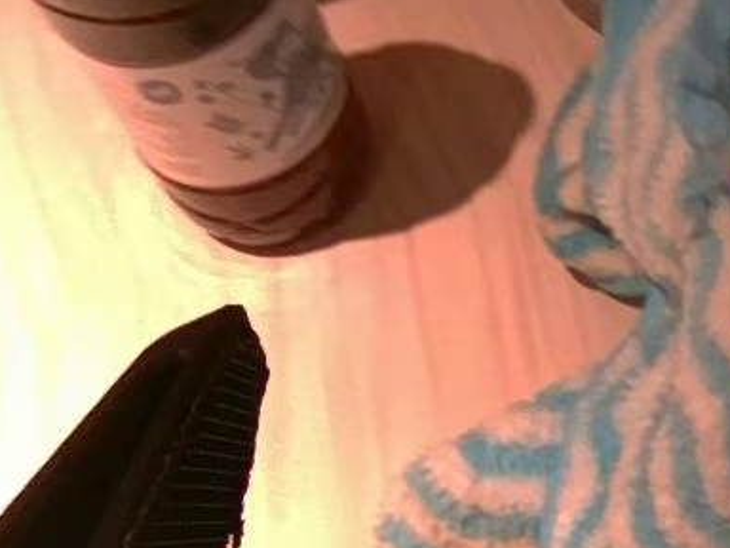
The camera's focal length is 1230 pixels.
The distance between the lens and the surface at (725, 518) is 261 mm.
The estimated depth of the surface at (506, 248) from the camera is 379 mm.
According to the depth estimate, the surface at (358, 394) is 367 mm from the camera.
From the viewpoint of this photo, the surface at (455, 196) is 392 mm away.
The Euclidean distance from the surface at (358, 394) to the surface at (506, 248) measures 64 mm.
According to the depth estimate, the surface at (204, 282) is 399 mm from the camera.
